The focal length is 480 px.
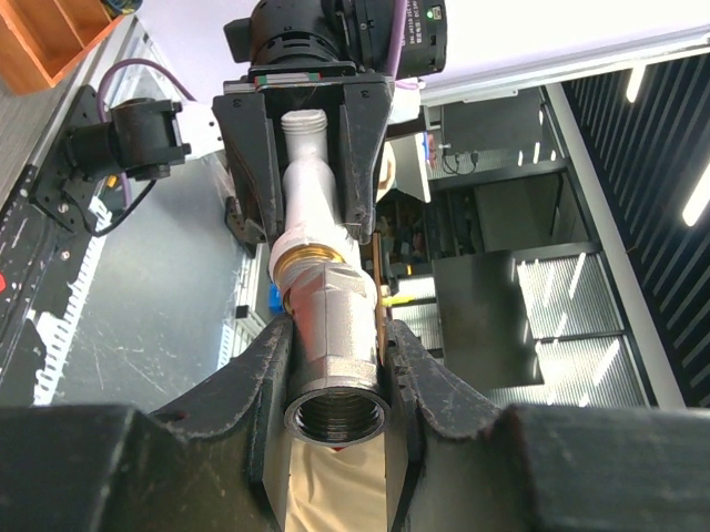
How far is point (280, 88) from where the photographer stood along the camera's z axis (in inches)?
8.39

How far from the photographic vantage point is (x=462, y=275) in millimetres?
4218

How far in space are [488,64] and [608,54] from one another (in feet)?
0.647

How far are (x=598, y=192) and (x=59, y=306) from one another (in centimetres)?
455.9

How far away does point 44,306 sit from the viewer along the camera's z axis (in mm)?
504

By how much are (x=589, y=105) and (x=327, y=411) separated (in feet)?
16.413

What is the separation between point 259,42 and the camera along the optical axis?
274 mm

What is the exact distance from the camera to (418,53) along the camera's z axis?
287 mm

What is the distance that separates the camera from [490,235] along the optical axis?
4.411 meters

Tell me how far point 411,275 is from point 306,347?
4.071 metres

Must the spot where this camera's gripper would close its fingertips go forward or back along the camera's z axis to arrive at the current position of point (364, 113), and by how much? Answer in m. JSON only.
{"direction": "forward", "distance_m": 0.056}

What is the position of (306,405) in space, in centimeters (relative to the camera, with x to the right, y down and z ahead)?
(-1.2, 3.6, 12.2)

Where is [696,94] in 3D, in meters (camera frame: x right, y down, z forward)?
(2.156, -1.083, 3.064)

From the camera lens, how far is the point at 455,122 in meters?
1.031

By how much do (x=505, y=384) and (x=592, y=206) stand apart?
1768 millimetres

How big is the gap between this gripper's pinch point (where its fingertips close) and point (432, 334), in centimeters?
403.7

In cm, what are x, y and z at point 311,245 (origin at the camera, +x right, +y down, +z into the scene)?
(-1.5, -0.7, 15.8)

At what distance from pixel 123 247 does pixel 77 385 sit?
0.650 ft

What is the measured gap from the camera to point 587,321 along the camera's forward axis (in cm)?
399.3

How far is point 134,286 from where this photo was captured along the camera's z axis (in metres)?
0.661

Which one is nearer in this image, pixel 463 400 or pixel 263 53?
pixel 463 400

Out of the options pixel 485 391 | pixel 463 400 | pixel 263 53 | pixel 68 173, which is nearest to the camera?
pixel 463 400

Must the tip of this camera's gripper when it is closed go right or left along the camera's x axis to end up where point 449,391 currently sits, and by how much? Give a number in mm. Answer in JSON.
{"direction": "right", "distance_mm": 23}

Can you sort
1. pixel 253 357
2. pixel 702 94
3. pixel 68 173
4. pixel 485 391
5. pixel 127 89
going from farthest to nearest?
pixel 485 391 > pixel 702 94 > pixel 127 89 > pixel 68 173 > pixel 253 357

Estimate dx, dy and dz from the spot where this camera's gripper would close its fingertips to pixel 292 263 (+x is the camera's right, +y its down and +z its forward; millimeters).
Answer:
(-14, -20, 5)

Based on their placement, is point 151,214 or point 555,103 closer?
point 151,214
